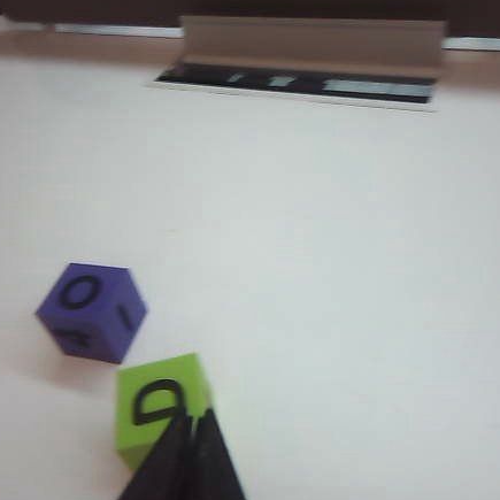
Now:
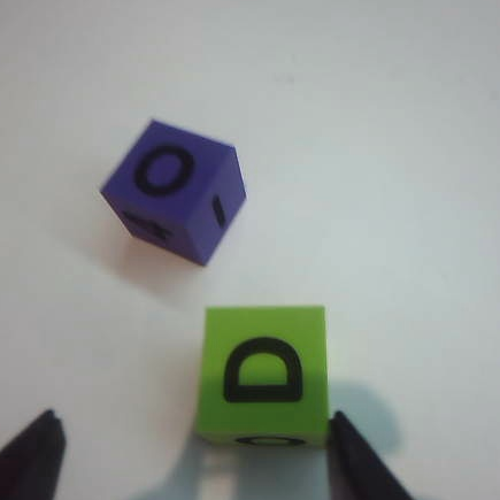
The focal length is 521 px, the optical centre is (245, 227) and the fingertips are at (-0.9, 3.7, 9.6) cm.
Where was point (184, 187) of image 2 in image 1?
[95, 299]
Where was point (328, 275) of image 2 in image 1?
[211, 350]
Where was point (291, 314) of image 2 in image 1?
[174, 361]
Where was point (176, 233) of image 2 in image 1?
[93, 335]
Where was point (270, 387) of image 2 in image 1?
[164, 410]
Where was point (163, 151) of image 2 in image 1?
[79, 279]
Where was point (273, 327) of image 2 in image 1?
[163, 372]
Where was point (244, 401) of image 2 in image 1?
[146, 422]
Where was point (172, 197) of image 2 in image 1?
[88, 306]
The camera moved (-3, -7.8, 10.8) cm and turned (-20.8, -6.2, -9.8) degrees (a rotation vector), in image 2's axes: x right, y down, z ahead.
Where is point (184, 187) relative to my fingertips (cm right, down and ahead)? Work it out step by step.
Match in image 1: (95, 299)
Lens distortion: small
With the camera's turn undone = (95, 299) rotated by (20.8, 6.2, 9.8) degrees = (158, 87)
Parallax in y = 87 - 187 = -100 px
Pixels from centre = 87 - 227 = -140 px
Depth = (focal length * move down - pixels from centre * move ahead) / parallax = (521 * (-7.8) - (-140) * 10.8) / (-100) = (-4063.8 - (-1512)) / (-100) = -2551.8 / (-100) = 25.5 cm
Right of the camera = (x - centre x) * depth / focal length = (184 - 245) * 25.5 / 521 = -3.0 cm
Down from the camera = (y - centre y) * depth / focal length = (187 - 227) * 25.5 / 521 = -2.0 cm
From the fingertips = (right, down, depth) - fingertips = (-3.0, -2.0, 25.5) - (-0.9, 3.7, 9.6) = (-2.1, -5.7, 15.9) cm
Between the fingers? no
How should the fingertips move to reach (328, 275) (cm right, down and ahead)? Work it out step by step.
Match in image 1: (211, 350)
Lens distortion: small
With the camera's turn undone = (211, 350) rotated by (20.8, 6.2, 9.8) degrees = (264, 156)
Parallax in y = 156 - 275 = -119 px
Pixels from centre = 156 - 227 = -71 px
Depth = (focal length * move down - pixels from centre * move ahead) / parallax = (521 * (-7.8) - (-71) * 10.8) / (-119) = (-4063.8 - (-766.8)) / (-119) = -3297 / (-119) = 27.7 cm
Right of the camera = (x - centre x) * depth / focal length = (328 - 245) * 27.7 / 521 = 4.4 cm
Down from the camera = (y - centre y) * depth / focal length = (275 - 227) * 27.7 / 521 = 2.6 cm
From the fingertips = (right, down, depth) - fingertips = (4.4, 2.6, 27.7) - (-0.9, 3.7, 9.6) = (5.3, -1.1, 18.1) cm
Between the fingers? no
